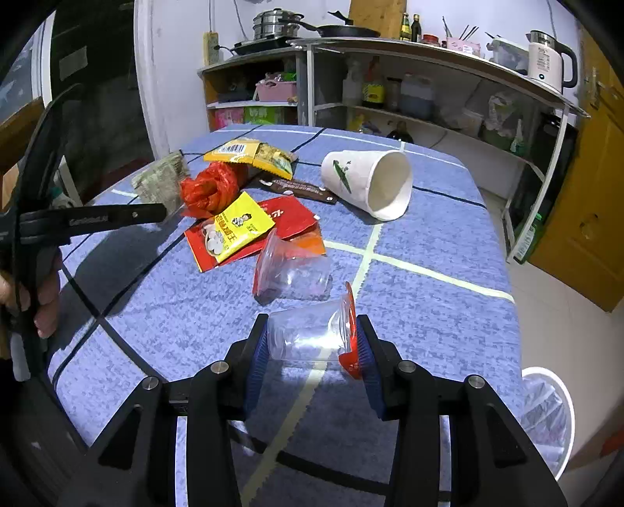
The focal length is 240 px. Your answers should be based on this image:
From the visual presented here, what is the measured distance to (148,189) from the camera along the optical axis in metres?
0.180

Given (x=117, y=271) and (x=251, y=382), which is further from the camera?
(x=117, y=271)

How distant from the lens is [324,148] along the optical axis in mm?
374

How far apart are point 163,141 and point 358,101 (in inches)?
43.24

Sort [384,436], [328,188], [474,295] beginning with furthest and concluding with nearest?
[328,188] → [474,295] → [384,436]

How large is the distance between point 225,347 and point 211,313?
0.093ft

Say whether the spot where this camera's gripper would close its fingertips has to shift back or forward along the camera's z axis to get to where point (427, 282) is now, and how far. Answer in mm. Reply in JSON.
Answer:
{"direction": "forward", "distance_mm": 40}

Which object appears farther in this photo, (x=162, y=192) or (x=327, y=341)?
(x=162, y=192)

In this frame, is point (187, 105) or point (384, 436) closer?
point (384, 436)

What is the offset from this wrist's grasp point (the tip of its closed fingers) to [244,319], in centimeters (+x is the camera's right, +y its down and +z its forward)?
(-4.4, 0.0, 1.9)

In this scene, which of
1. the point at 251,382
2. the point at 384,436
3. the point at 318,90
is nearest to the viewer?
the point at 251,382

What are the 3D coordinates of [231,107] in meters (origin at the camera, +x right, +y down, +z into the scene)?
(-0.456, -0.893, 1.117)

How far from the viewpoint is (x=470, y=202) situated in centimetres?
26.0

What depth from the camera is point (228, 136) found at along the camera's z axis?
1.502 ft

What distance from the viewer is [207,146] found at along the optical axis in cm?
41.6

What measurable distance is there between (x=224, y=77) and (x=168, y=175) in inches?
53.45

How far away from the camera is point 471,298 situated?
156 millimetres

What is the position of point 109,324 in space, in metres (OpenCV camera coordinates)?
(-0.159, 0.049, 0.135)

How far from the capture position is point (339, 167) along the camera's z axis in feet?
0.727

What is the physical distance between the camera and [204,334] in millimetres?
139

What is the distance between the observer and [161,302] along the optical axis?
0.506 ft

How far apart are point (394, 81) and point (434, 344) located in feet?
3.949

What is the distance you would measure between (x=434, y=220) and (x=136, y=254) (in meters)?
0.308

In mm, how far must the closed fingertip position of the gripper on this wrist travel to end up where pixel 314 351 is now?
15

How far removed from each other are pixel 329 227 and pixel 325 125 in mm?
1080

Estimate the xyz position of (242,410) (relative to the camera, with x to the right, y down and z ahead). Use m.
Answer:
(-0.021, 0.045, 0.061)

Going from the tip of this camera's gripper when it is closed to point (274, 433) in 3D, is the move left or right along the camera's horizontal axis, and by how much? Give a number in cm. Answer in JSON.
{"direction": "left", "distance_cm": 2.0}
